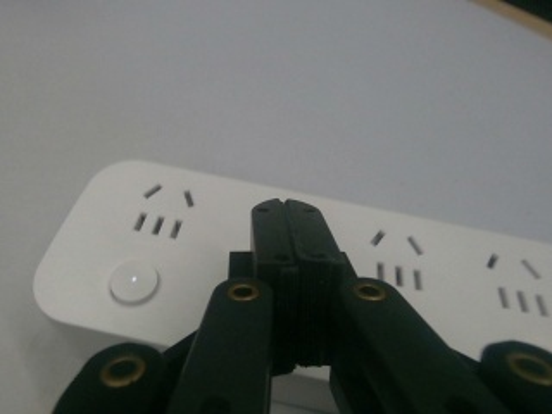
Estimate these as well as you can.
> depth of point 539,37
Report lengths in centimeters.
35.7
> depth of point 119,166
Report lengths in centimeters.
14.4
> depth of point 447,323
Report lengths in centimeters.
12.5
